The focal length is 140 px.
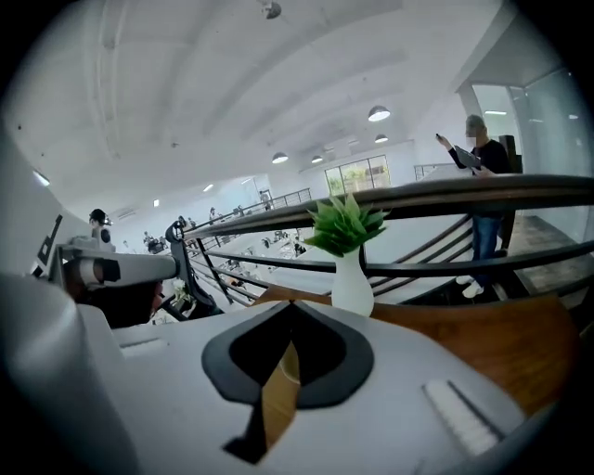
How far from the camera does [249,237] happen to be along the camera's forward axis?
17.803ft

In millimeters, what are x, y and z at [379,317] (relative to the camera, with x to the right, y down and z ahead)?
(227, 228, 305)

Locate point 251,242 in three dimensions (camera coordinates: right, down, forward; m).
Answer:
(-1.644, 0.439, 5.414)

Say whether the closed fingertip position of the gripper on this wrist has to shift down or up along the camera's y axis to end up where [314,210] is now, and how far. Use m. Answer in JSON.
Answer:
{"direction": "up", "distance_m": 0.120}

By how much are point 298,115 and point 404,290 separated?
17.987 feet

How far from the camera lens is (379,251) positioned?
186.5 centimetres

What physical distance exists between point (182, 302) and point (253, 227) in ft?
3.507

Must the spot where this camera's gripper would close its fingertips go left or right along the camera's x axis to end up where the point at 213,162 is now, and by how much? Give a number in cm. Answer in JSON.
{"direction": "left", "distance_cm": 264.8}

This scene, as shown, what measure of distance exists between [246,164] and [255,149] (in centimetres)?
72.5

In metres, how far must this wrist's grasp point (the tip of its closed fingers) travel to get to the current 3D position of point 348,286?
0.239

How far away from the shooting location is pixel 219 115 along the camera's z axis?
289.3cm

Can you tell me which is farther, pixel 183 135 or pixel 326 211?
pixel 183 135

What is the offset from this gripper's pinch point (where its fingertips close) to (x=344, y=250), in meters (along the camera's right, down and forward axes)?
(0.105, -0.016, 0.150)

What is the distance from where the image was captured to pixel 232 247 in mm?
4797

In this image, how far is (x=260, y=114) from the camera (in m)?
3.478

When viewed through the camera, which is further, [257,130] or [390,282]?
[257,130]

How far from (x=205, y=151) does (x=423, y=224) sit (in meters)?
5.572

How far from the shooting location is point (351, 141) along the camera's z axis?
208.32 inches

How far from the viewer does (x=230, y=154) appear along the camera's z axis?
4.423m

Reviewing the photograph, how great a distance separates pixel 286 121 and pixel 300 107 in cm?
74.8

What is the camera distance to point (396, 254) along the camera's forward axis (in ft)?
5.612

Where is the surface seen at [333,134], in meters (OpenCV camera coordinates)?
(1.873, -4.444, 5.648)

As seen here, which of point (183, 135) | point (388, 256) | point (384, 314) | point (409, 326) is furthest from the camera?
point (183, 135)

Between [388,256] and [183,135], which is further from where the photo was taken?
[183,135]

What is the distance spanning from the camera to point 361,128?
517.7 centimetres

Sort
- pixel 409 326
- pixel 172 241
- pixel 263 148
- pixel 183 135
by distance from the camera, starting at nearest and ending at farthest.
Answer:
pixel 409 326
pixel 172 241
pixel 183 135
pixel 263 148

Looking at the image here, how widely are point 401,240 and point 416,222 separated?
1.038ft
